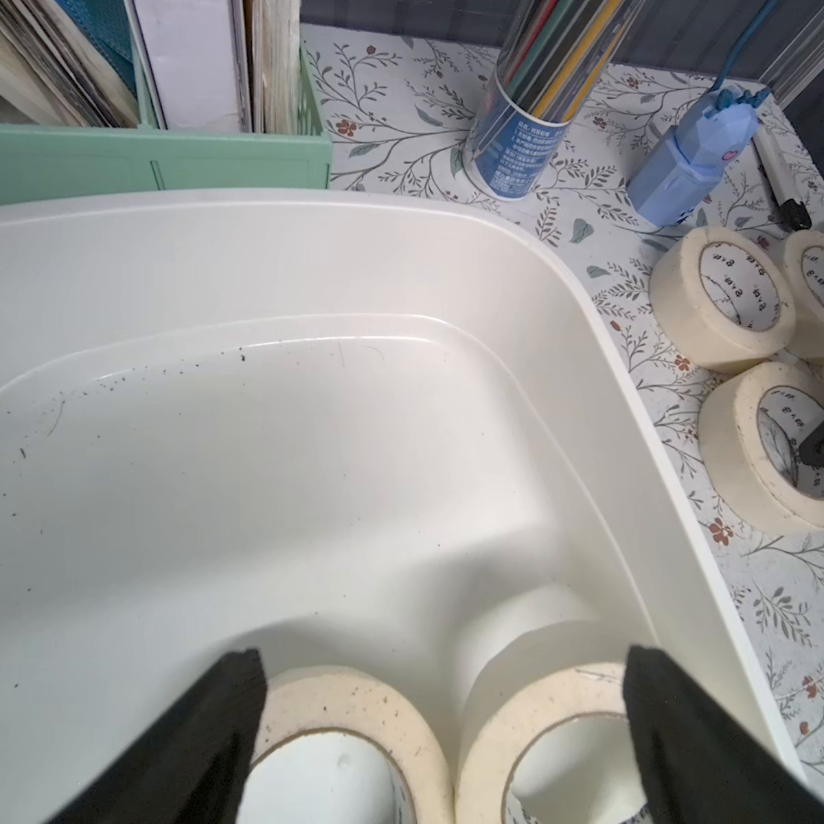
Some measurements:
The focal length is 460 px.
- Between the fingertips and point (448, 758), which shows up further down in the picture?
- point (448, 758)
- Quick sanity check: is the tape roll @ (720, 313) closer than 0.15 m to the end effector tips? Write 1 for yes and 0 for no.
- 0
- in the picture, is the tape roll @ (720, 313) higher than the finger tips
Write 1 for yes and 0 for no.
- 1
